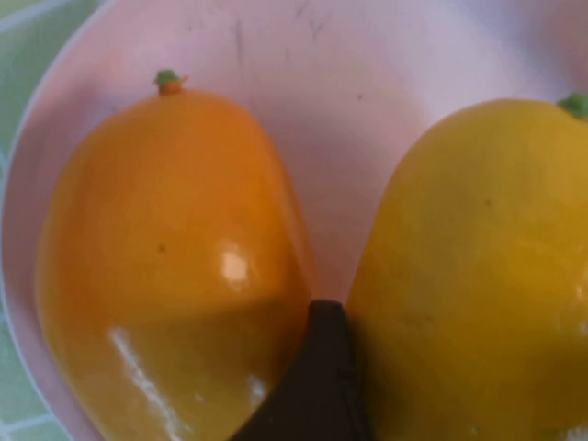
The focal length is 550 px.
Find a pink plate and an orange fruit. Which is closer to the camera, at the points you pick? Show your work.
Pink plate: pixel (349, 92), depth: about 15.3 cm
Orange fruit: pixel (175, 258), depth: about 10.4 cm
Compare the depths: 10.4 < 15.3
Answer: orange fruit
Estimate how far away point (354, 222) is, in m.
0.163
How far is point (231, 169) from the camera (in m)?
0.110
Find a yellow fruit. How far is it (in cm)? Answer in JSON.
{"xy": [478, 231], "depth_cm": 8.7}
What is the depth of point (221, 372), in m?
0.109
